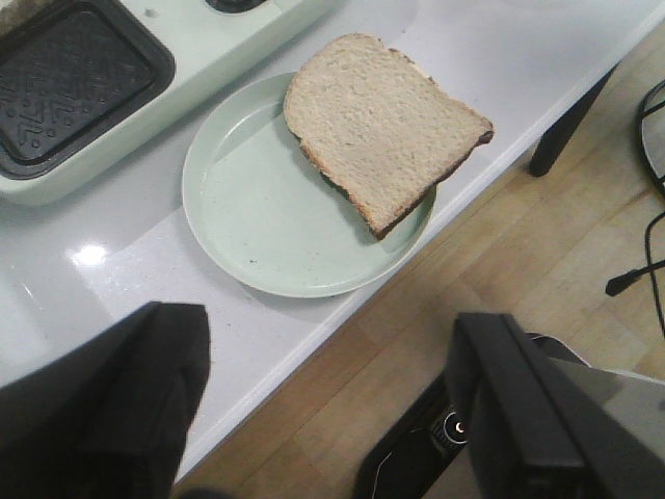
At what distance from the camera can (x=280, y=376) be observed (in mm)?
338

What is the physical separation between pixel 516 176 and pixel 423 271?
0.347 m

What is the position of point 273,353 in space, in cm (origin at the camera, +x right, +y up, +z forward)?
(-4.0, -8.6, 34.2)

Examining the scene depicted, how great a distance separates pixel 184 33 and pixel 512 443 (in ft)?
1.195

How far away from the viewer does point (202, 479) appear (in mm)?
1014

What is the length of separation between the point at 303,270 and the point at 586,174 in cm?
111.7

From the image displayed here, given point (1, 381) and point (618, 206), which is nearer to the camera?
point (1, 381)

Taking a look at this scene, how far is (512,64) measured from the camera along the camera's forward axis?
431mm

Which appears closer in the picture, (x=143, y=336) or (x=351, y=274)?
(x=143, y=336)

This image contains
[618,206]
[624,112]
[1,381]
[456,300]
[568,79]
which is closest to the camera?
[1,381]

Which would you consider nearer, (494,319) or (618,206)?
(494,319)

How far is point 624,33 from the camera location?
44.0cm

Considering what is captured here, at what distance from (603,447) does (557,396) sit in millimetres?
11

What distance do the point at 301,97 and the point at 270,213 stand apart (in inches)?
3.63

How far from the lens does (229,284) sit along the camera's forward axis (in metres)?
0.360

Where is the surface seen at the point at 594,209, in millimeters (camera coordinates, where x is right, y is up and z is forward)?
(623, 40, 1223)

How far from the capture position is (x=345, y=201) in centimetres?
38.2

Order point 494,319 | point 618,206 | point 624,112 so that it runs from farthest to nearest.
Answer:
point 624,112
point 618,206
point 494,319

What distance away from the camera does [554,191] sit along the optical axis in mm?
1242

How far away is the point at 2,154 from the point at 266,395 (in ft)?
0.764

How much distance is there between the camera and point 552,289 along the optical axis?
1.149 m

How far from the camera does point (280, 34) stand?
15.62 inches

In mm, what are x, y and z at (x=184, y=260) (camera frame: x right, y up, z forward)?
(-107, -25, 367)
